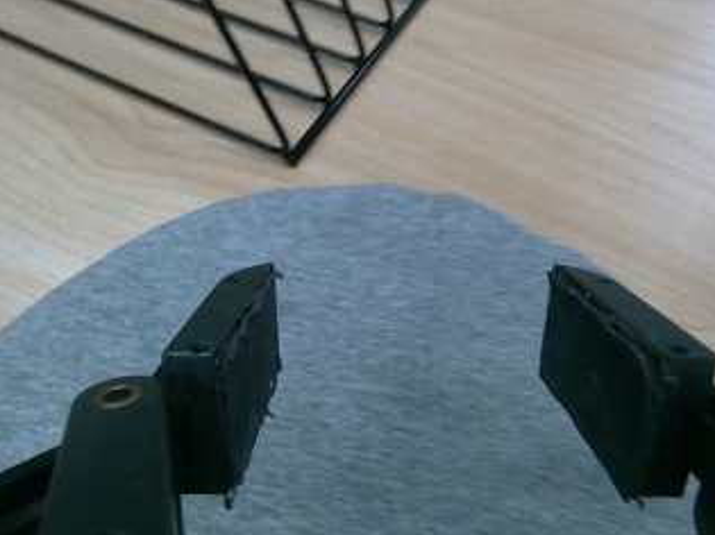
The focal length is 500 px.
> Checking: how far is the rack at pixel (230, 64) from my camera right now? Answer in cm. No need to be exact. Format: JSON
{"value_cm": 22}
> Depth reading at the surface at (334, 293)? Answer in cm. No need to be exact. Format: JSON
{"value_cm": 16}
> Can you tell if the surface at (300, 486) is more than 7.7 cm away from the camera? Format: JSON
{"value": true}
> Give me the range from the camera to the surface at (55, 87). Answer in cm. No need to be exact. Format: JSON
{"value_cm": 21}
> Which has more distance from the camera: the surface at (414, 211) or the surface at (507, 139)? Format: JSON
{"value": "surface at (507, 139)"}
